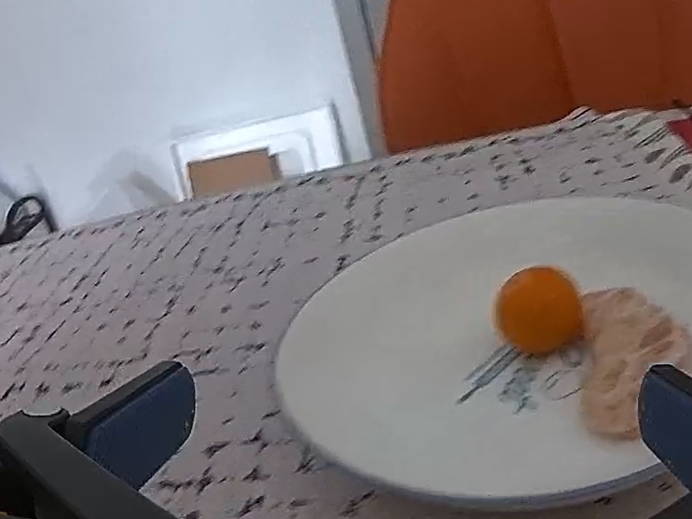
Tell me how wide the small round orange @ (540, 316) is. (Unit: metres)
Around 0.036 m, I'd say.
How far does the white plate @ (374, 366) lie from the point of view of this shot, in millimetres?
It's roughly 294 mm from the lens.
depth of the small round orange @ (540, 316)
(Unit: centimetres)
The depth is 27.8 cm.
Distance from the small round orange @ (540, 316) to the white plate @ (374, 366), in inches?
I get 2.9 in.
